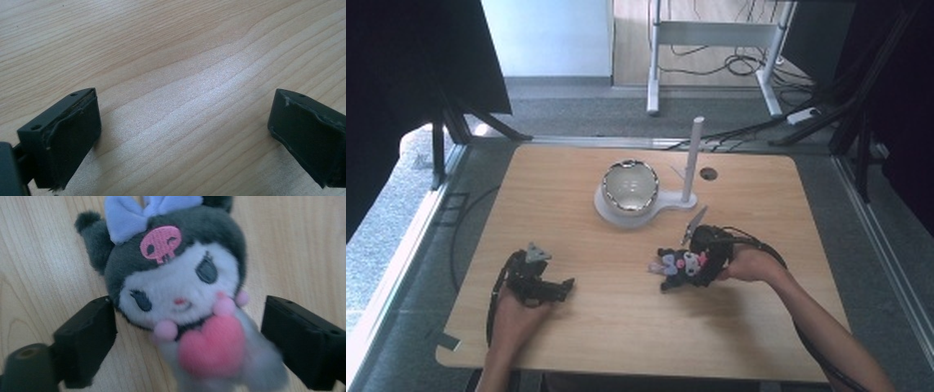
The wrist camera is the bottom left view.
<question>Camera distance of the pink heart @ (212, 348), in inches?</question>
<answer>Approximately 2.5 in.</answer>
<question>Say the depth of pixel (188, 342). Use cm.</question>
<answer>About 6.7 cm.</answer>
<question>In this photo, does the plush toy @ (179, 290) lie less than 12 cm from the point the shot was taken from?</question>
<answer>yes</answer>
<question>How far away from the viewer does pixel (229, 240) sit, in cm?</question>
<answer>I'd estimate 7.1 cm.</answer>
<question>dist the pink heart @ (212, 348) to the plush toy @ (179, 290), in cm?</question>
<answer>That's roughly 2.5 cm.</answer>
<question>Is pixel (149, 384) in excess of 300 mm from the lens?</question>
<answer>no</answer>
